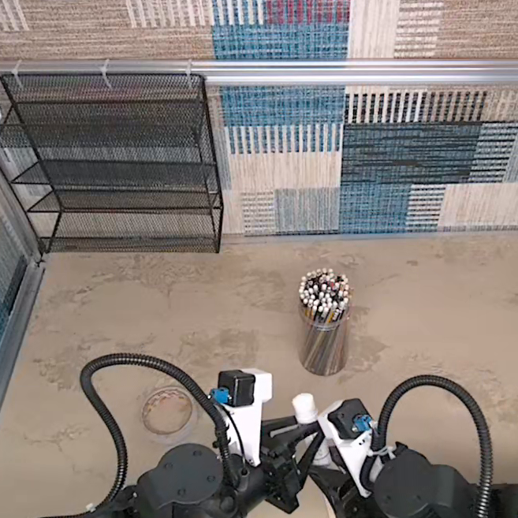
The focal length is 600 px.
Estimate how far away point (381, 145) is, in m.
1.099
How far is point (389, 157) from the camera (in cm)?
112.1
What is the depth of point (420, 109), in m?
1.048
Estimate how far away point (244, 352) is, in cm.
105.6
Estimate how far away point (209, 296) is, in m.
1.140
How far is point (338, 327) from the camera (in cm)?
92.9
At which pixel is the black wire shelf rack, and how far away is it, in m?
(95, 163), 1.115 m
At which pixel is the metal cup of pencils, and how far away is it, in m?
(324, 294), 0.890 m
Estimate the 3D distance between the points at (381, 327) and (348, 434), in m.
0.540
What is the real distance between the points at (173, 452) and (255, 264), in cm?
70.6
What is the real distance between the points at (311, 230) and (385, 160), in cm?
22.0
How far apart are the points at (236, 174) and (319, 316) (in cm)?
39.0
